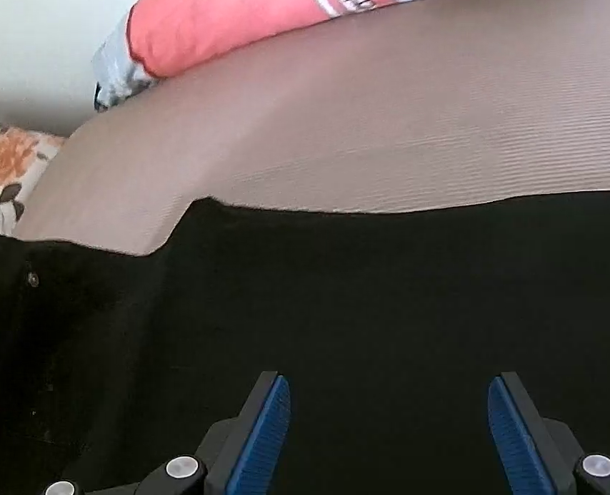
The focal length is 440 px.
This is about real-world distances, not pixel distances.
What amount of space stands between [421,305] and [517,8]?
31.5 centimetres

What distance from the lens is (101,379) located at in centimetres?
27.5

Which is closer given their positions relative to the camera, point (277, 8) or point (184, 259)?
point (184, 259)

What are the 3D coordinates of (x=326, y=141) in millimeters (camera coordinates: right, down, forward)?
(14, -80, 327)

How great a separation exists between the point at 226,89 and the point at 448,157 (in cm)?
30.8

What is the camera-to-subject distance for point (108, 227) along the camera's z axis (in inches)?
16.60

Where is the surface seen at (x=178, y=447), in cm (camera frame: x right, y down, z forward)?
(-7.5, 10.9, 22.3)

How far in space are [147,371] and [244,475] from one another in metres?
0.204

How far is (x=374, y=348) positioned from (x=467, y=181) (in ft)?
0.371

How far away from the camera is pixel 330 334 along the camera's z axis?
0.721ft

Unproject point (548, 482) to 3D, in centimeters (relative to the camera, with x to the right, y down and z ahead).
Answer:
(4.3, 4.3, 6.3)

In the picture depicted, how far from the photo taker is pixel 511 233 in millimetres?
203

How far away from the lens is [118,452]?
237mm

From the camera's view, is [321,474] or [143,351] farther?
[143,351]

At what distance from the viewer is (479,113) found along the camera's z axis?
0.895ft

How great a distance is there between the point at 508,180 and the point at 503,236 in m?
0.045

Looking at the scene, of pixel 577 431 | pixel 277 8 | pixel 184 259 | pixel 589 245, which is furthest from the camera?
pixel 277 8

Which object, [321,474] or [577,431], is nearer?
[577,431]

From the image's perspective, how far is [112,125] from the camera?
2.017ft

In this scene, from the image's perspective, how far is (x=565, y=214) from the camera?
0.192 metres

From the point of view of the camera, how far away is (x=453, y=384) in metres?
0.175

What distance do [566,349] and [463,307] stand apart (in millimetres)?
52

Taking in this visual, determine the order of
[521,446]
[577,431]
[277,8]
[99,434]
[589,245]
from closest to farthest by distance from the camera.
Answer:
[521,446] < [577,431] < [589,245] < [99,434] < [277,8]
